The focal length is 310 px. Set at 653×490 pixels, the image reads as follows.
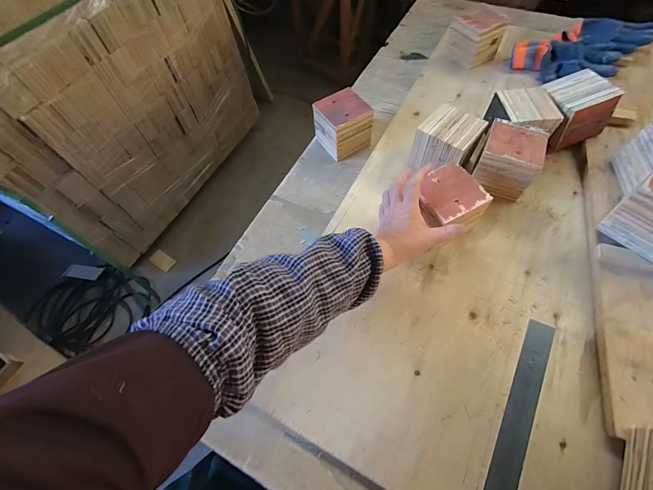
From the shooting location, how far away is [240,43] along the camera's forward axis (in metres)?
1.399

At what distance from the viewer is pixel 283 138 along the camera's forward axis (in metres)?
1.727

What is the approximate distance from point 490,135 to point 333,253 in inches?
15.13

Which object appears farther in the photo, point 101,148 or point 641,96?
point 101,148

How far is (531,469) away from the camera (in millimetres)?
385

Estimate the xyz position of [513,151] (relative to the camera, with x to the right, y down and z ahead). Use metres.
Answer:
(0.314, -0.157, 0.515)

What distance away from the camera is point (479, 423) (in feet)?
1.327

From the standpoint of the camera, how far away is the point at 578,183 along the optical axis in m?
0.586

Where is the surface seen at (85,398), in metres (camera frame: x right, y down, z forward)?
(-0.142, 0.090, 0.181)

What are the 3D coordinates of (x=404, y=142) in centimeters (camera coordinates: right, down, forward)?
(16.7, -22.0, 65.9)

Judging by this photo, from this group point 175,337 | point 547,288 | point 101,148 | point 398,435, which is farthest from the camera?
point 101,148

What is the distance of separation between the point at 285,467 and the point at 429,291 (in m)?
0.325

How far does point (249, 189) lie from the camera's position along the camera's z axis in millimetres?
1513

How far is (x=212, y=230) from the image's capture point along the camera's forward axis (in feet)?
4.520

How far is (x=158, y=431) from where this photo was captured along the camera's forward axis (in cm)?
19.6

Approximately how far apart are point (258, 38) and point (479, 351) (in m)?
1.947

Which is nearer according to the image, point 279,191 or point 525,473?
point 525,473

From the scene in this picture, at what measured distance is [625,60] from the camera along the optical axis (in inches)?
28.01

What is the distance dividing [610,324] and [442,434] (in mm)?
290

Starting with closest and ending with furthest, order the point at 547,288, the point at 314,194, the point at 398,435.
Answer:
1. the point at 398,435
2. the point at 547,288
3. the point at 314,194

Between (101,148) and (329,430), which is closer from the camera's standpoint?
(329,430)

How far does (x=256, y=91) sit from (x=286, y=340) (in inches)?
67.10

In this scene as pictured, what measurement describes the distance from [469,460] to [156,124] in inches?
48.10
